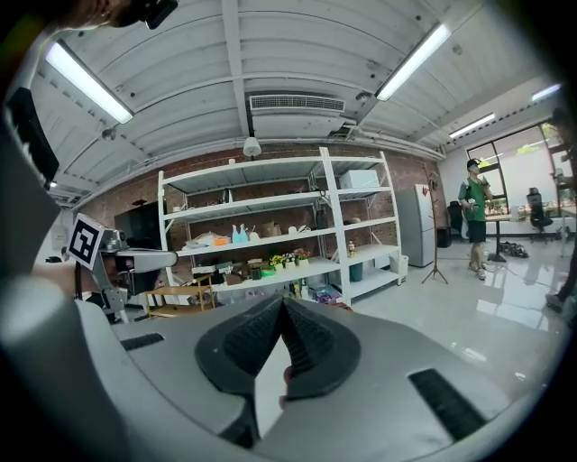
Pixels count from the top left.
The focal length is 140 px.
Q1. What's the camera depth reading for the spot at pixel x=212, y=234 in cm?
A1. 164cm.

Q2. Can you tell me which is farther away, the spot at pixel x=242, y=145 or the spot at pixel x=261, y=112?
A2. The spot at pixel x=242, y=145.

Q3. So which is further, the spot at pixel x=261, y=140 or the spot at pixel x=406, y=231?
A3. The spot at pixel x=406, y=231.

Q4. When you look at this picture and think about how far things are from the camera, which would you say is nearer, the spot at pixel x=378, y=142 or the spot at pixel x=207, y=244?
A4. The spot at pixel x=207, y=244.

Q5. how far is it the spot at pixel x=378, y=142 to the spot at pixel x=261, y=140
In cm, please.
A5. 216cm.

